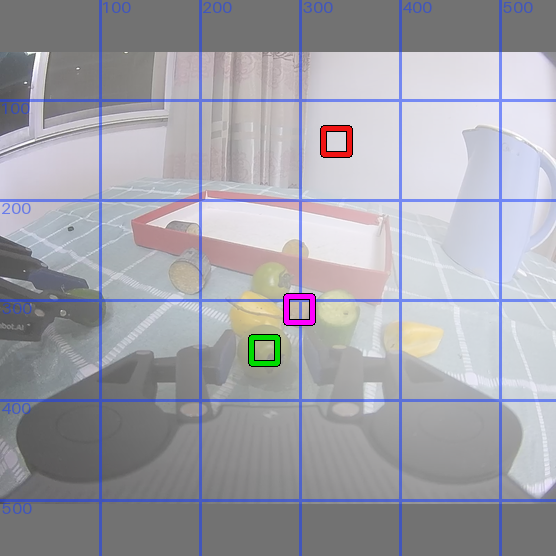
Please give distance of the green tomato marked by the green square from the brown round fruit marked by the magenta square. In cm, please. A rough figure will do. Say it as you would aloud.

Six centimetres

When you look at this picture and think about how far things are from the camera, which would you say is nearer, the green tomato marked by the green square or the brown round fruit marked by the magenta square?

The green tomato

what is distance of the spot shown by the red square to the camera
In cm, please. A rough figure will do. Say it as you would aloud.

One hundred thirteen centimetres

